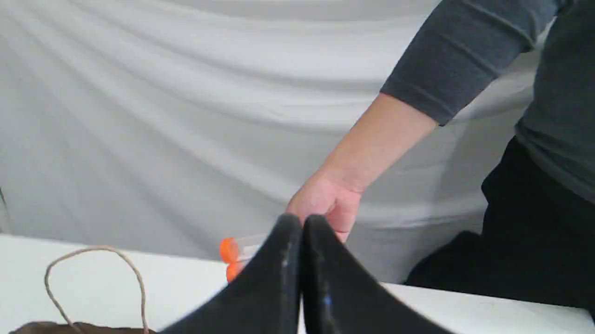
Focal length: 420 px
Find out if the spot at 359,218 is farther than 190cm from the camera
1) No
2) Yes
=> 1
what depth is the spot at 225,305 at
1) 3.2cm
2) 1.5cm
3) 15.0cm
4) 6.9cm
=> 4
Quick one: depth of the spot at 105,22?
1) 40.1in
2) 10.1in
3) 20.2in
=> 1
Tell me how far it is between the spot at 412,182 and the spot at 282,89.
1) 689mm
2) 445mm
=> 2
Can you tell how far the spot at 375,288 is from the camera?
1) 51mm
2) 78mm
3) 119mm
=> 2
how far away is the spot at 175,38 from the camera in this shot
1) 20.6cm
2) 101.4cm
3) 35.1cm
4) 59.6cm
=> 2
